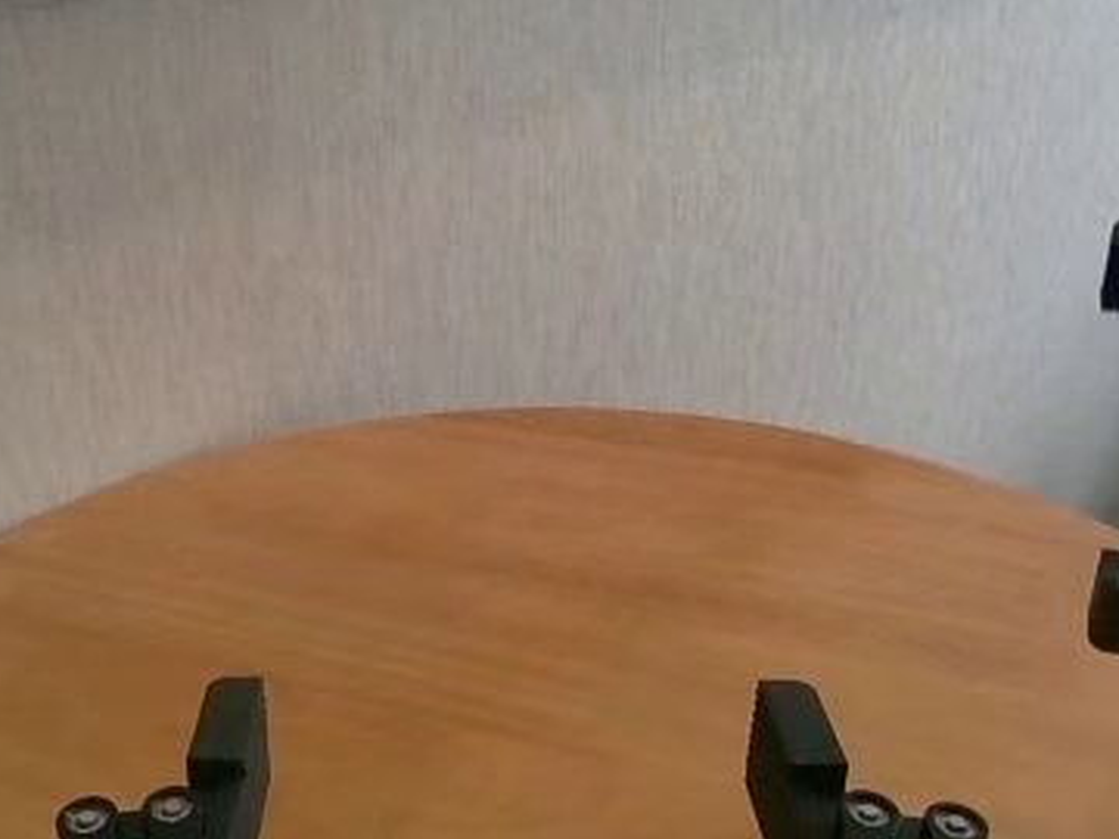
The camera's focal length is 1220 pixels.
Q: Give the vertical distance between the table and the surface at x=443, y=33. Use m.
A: About 0.165 m
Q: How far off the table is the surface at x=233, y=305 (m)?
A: About 0.064 m
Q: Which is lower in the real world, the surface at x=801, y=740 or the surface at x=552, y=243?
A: The surface at x=552, y=243
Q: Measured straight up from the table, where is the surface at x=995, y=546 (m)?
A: About 0.000 m
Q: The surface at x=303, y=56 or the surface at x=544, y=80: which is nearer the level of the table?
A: The surface at x=544, y=80
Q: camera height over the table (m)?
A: About 0.289 m
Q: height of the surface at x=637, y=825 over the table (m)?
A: About 0.000 m
